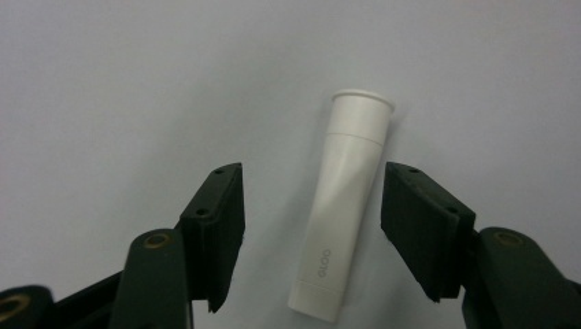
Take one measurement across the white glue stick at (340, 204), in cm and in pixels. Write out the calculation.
Physical size ≈ 2.1 cm
Edges: (314, 198), (363, 210)
Apparent size = √((363 - 314)² + (210 - 198)²) = 50 px
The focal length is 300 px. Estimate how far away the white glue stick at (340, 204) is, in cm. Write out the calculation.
Distance from the camera = focal length × physical size / apparent size = 300 × 2.1 / 50 = 12.6 cm
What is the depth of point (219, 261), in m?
0.07
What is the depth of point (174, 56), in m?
0.17
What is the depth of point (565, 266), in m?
0.12
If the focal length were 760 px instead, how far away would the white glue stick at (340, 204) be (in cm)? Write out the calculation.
Distance from the camera = focal length × physical size / apparent size = 760 × 2.1 / 50 = 31.9 cm
